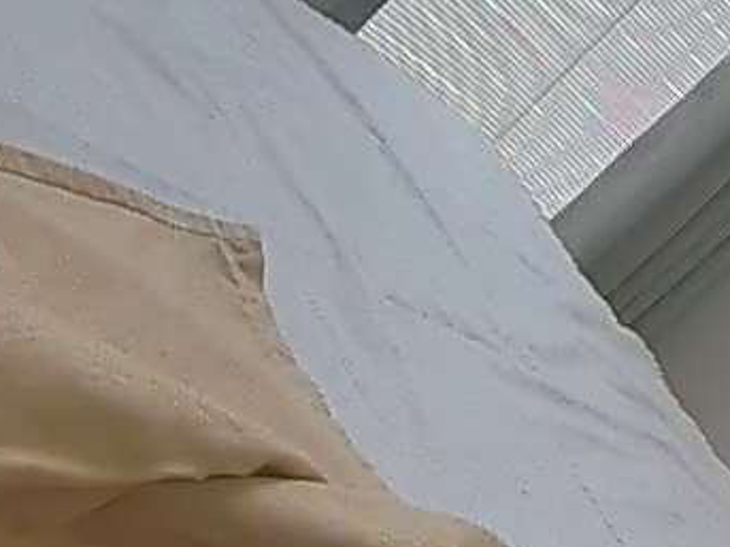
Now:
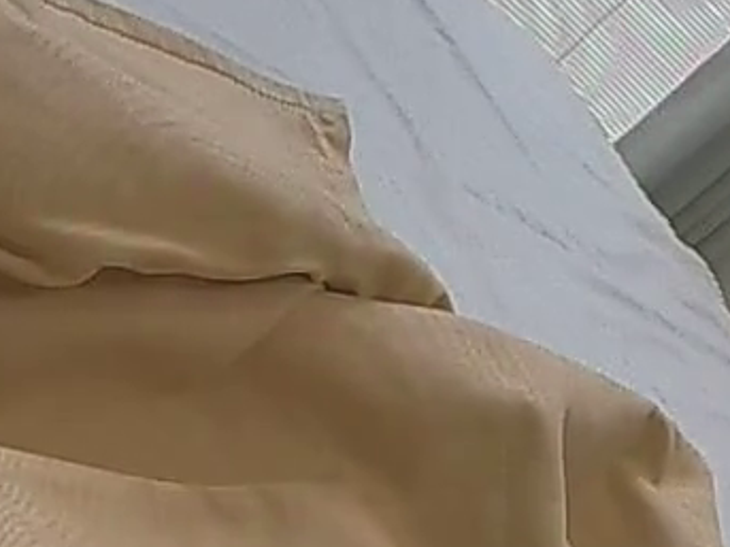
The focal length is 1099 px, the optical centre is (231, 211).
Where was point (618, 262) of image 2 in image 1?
[549, 357]
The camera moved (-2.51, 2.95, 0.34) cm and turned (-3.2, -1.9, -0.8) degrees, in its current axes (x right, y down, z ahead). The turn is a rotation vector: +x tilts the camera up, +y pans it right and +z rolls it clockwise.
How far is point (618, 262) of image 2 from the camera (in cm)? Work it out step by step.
In image 1: (549, 357)
Lens distortion: too large to triangulate
Depth ≈ 92.6 cm
